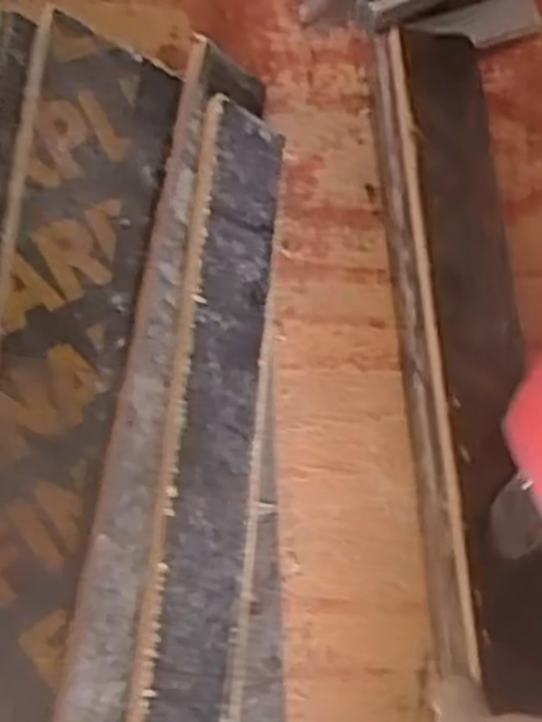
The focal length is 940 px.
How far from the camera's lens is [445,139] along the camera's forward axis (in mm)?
526

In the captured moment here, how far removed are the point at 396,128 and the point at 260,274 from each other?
0.376ft

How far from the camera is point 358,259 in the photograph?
568 mm

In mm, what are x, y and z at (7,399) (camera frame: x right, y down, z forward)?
(-111, 19, 422)

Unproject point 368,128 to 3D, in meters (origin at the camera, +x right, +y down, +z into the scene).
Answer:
(0.061, -0.137, 0.597)

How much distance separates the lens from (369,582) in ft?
1.64

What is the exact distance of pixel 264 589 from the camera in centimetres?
48.9

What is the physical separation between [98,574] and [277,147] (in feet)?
0.83

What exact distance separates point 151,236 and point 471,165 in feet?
0.58

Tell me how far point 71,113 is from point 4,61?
0.03 metres

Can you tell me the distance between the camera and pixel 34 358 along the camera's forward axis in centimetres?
43.9

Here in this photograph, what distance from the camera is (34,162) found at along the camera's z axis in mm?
461

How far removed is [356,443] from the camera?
1.726 feet

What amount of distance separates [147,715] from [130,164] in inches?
10.52

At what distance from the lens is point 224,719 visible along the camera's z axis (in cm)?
44.6

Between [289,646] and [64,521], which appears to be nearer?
[64,521]

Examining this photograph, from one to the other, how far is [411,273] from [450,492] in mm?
131

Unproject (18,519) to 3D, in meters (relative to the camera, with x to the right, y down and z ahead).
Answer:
(-0.107, 0.069, 0.411)

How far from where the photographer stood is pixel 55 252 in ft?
1.50
